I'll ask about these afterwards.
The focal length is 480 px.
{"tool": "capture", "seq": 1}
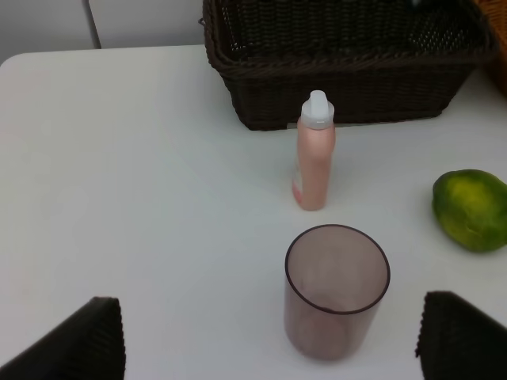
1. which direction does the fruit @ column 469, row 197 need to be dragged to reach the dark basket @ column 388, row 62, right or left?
left
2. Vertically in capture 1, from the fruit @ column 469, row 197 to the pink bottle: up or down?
up
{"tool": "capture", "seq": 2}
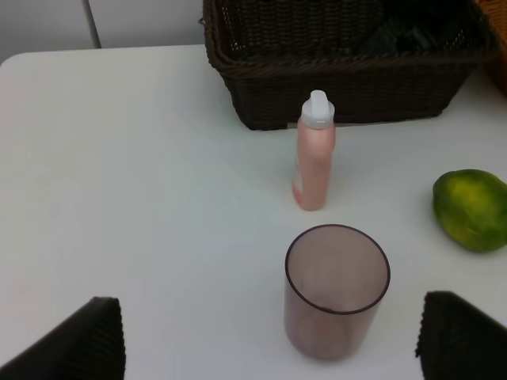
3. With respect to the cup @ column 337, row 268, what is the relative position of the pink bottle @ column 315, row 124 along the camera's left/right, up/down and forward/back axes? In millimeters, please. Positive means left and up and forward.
(+12, +116, +36)
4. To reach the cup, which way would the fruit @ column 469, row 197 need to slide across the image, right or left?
left
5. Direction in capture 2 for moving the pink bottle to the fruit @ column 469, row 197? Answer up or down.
down
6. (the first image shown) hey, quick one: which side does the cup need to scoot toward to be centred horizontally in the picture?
left
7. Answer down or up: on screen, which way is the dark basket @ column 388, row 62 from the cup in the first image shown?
up
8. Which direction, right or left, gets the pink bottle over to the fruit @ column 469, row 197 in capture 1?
right
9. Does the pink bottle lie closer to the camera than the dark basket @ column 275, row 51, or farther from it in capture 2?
closer
